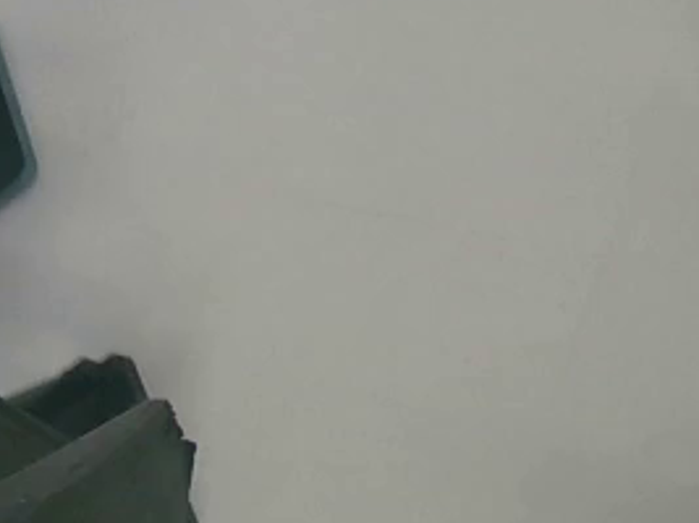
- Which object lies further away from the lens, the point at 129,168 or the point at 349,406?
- The point at 129,168.
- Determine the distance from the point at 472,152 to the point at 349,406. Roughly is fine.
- About 0.13m.
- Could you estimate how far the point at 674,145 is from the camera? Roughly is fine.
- About 0.44m.
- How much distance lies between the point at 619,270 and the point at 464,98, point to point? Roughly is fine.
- About 0.13m.
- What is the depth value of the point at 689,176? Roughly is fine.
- About 0.43m.
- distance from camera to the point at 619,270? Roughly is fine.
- About 0.43m.
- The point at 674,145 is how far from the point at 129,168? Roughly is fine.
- About 0.31m.
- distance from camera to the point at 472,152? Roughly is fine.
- About 0.49m.
